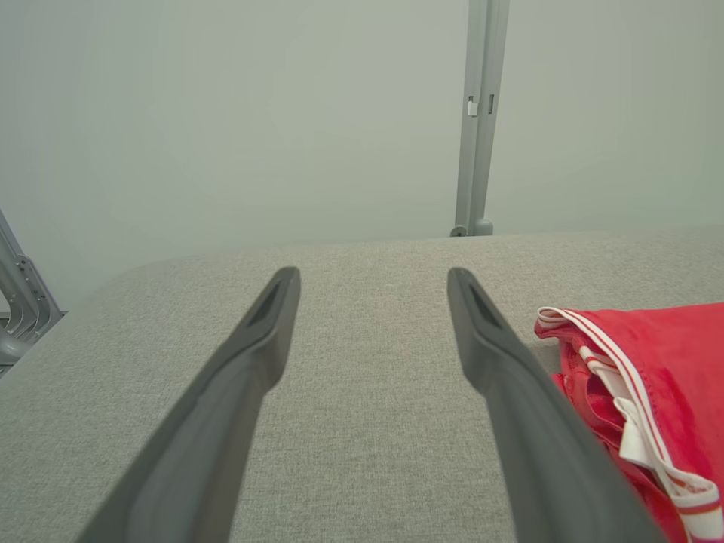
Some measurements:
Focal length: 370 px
camera depth of point (x=361, y=60) ... 631 mm
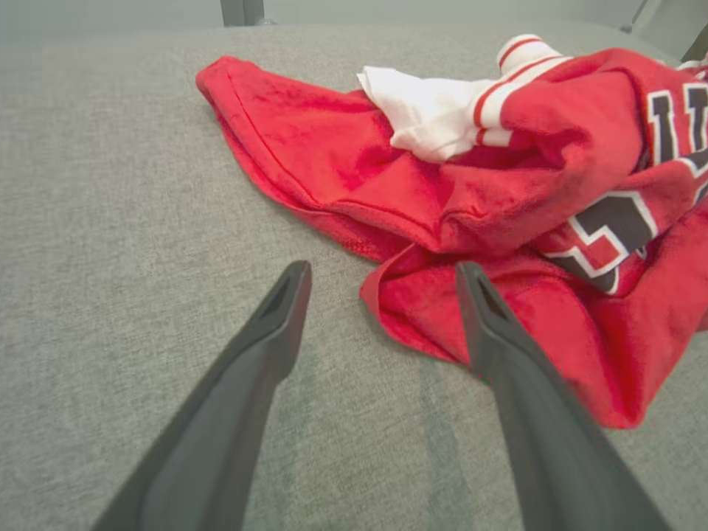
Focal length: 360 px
camera depth of point (x=409, y=261) ... 145 mm
